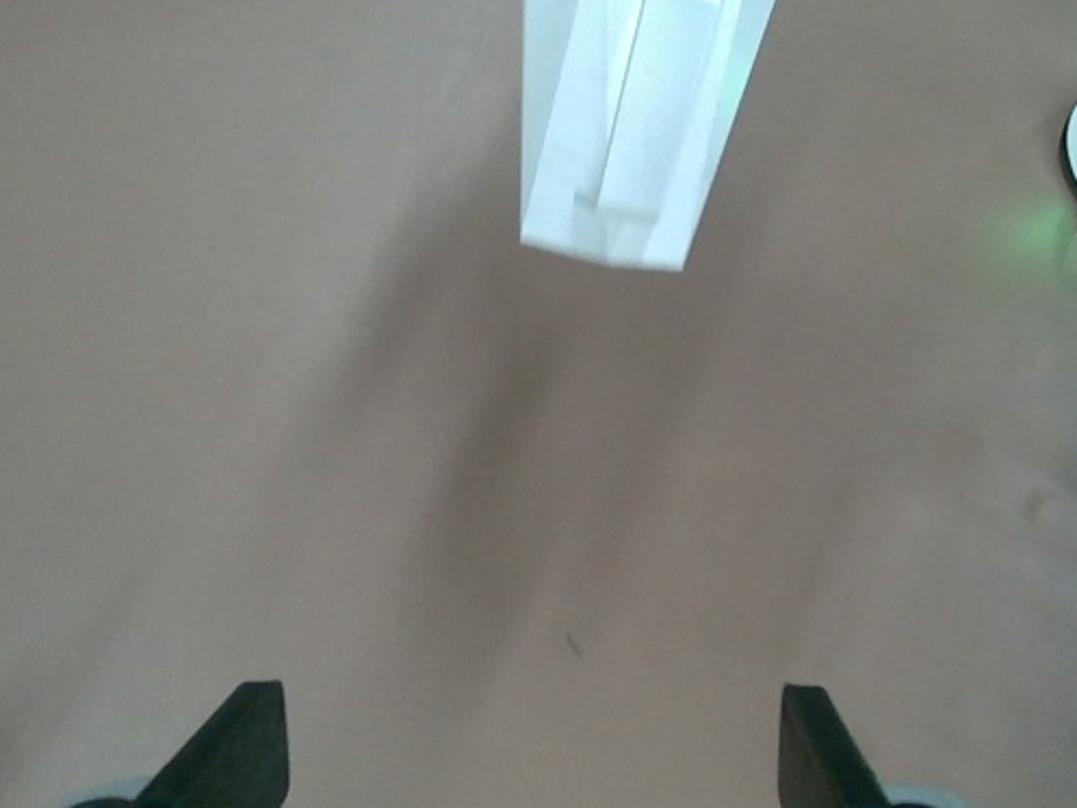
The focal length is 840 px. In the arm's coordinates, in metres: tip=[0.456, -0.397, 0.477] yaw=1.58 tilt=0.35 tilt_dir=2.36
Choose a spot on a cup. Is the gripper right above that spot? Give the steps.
Cup: at (644, 72)
Spot straight below the gripper: (414, 599)
Error right in the picture ≈ 0.063 m
Error up in the picture ≈ 0.210 m
Picture right, in the arm's axes = (cos(yaw), sin(yaw)) = (cos(1.58), sin(1.58)) = (-0.009, 1.000)
Picture up, in the arm's axes = (-sin(yaw), cos(yaw)) = (-1.000, -0.009)
Move = error right · picture right + error up · picture up = 0.063 · (-0.009, 1.000) + 0.210 · (-1.000, -0.009) = (-0.211, 0.061) m
Goal = tip + move = (0.456, -0.397) + (-0.211, 0.061) = (0.245, -0.336) m
Distance to move = √((-0.211)² + 0.061²) = 0.220 m
Lined up (within 0.02 m)? 0.220 ≥ 0.02, so no
